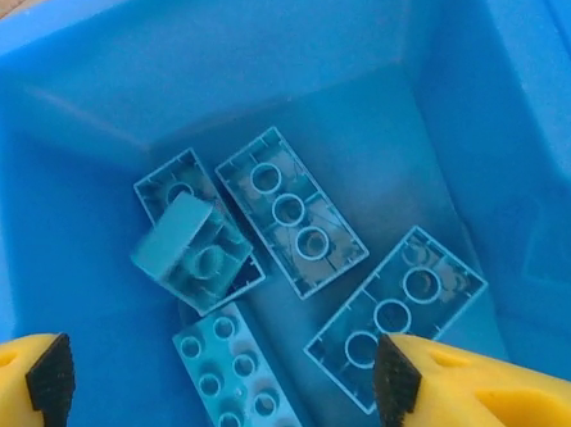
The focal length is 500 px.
Input: If the photo were rotated 90 degrees clockwise, would the blue brick seen at (259, 419) appear above or below the blue lego seen at (418, 289)?
1. above
2. below
Output: 1
Input: If you widened the canvas to add room next to the blue brick seen at (259, 419) on the side away from the blue lego seen at (418, 289), which edge would you extend, left or right?
1. right
2. left
Output: 2
